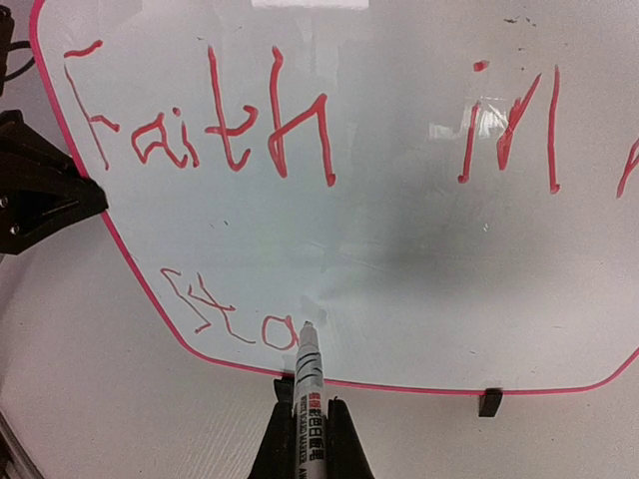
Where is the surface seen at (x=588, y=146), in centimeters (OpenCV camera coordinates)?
(9.9, -3.4, 9.3)

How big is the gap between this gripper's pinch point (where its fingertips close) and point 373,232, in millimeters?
76

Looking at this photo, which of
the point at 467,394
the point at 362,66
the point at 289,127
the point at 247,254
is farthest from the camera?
the point at 467,394

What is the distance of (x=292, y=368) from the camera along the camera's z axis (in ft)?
0.793

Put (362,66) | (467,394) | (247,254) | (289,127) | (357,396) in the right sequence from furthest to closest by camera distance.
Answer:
(357,396)
(467,394)
(247,254)
(289,127)
(362,66)

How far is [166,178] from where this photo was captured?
14.7cm

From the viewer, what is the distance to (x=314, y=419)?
3.20 inches

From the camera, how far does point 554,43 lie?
3.01 inches

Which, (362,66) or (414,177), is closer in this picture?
(362,66)

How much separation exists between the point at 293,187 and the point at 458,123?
68mm

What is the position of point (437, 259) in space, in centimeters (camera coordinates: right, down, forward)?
(5.5, 0.9, 14.4)

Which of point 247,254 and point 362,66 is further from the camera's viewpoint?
point 247,254

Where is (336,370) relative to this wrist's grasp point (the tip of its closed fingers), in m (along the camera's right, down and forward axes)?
(0.015, 0.040, 0.134)

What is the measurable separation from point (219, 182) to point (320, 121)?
0.054 meters

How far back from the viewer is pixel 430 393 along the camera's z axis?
24.3 cm

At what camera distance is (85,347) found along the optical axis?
1.034 ft

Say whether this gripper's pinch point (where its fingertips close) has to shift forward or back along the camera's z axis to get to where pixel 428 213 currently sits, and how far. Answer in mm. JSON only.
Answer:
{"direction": "forward", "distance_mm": 35}

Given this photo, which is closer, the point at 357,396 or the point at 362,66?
the point at 362,66

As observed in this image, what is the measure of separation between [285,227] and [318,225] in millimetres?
15

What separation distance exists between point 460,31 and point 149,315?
0.345 m

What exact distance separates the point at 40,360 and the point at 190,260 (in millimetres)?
332

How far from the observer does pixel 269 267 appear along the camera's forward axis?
0.562 ft

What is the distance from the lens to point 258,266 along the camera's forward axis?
172 mm

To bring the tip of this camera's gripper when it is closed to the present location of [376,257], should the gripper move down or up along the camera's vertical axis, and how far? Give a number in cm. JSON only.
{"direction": "up", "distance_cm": 4.3}

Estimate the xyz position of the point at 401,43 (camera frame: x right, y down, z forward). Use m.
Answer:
(0.027, -0.060, 0.091)

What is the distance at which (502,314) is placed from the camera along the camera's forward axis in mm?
157
